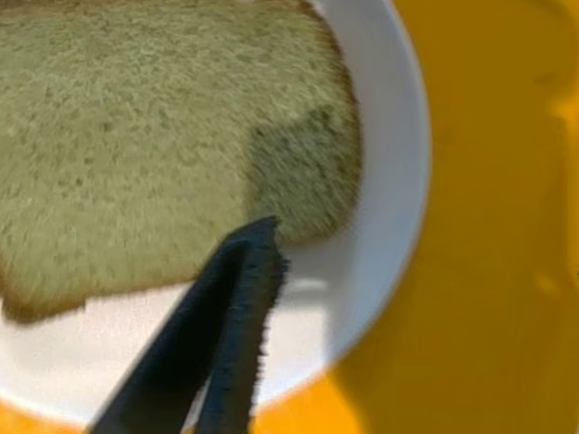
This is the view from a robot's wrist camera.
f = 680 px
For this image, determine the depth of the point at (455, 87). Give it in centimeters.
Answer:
26.9 cm
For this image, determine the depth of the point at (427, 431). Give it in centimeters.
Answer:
27.2 cm
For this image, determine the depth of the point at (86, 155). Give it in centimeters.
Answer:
23.7 cm
